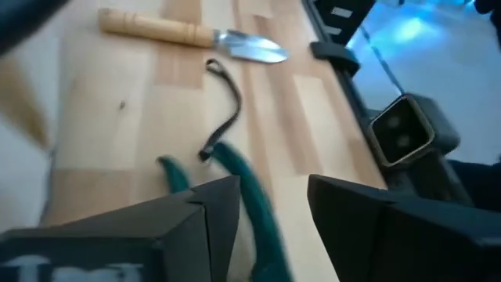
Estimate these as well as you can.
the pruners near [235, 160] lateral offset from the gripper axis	0.022 meters to the left.
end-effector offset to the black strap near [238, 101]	0.022 meters to the left; 0.016 meters up; 0.113 meters forward.
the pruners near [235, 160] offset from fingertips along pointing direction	0.057 meters.
